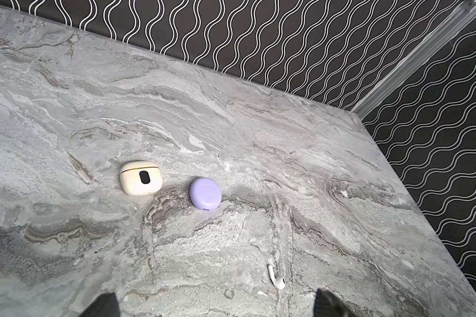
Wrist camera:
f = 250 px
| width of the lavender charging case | 4.9 cm |
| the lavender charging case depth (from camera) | 36.2 cm |
